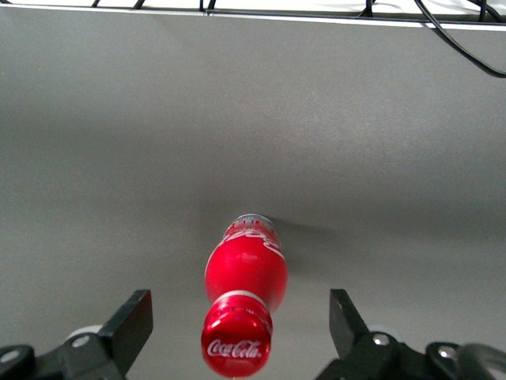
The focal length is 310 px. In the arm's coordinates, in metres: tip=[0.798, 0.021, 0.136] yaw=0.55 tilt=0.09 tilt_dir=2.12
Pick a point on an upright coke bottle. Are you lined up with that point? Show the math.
Upright coke bottle: at (244, 305)
Going straight down, the gripper lands at: (237, 295)
Offset right in the image ≈ 0.005 m
Offset up in the image ≈ 0.006 m, after correcting for the viewing angle (in raw pixels, the point is below the landing spot)
Image right, in the arm's axes = (cos(yaw), sin(yaw)) = (cos(0.55), sin(0.55)) = (0.853, 0.523)
Image up, in the arm's axes = (-sin(yaw), cos(yaw)) = (-0.523, 0.853)
Move = offset right · image right + offset up · image up = 0.005 · (0.853, 0.523) + 0.006 · (-0.523, 0.853) = (0.001, 0.008) m
New position = tip + move = (0.798, 0.021) + (0.001, 0.008) = (0.799, 0.029) m
Distance to move = √(0.001² + 0.008²) = 0.008 m
Lined up (within 0.02 m)? 0.008 < 0.02, so yes
